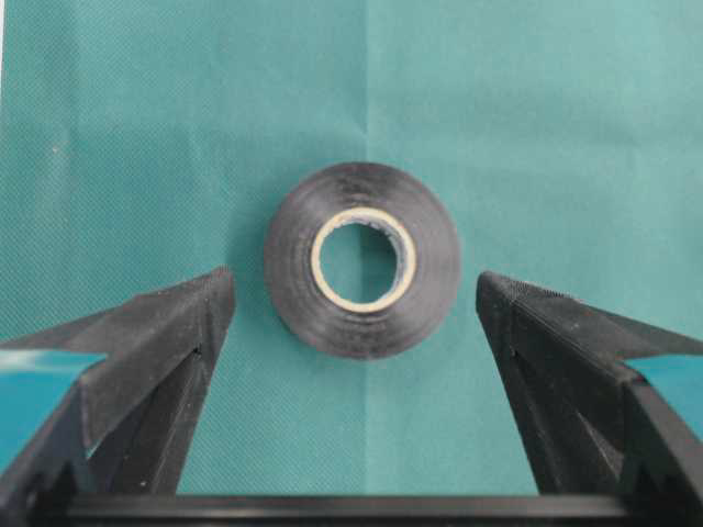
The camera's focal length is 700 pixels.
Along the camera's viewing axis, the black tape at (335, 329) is 24.5 centimeters out.
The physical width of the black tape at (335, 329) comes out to 6.9 centimeters.
